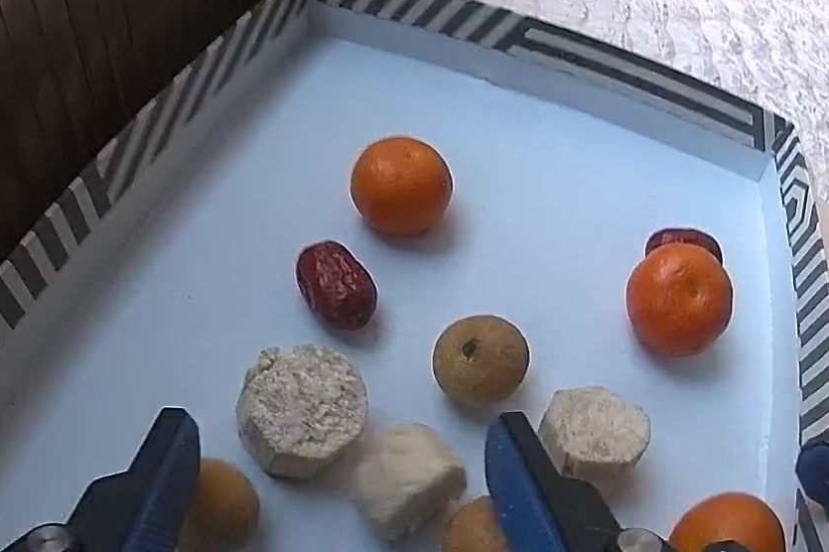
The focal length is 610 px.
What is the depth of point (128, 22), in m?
0.334
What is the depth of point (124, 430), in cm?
15.6
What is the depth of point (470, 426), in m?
0.160
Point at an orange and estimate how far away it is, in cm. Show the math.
Pixel: (399, 175)
Edges: (350, 186), (452, 186)
Apparent span = 452 - 350 = 102 px
Physical span: about 3.1 cm
Distance from the camera = focal length * physical span / apparent span = 610 * 3.1 / 102 = 18.5 cm
